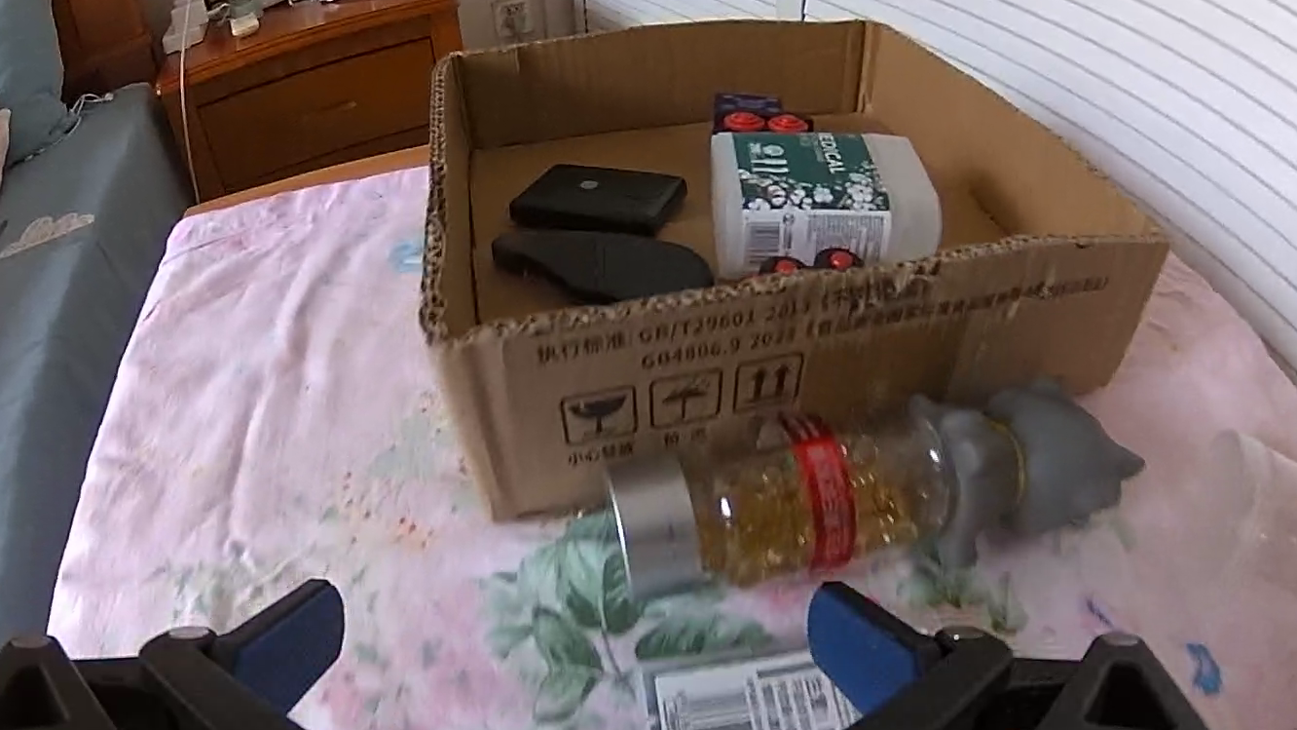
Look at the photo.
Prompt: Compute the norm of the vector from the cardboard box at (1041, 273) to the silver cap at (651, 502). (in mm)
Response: 139

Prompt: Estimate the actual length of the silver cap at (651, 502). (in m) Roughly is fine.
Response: 0.04

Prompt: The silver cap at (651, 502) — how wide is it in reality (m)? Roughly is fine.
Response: 0.02

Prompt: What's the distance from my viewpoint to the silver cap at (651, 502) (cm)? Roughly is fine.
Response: 18

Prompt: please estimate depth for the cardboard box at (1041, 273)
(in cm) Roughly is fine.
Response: 18

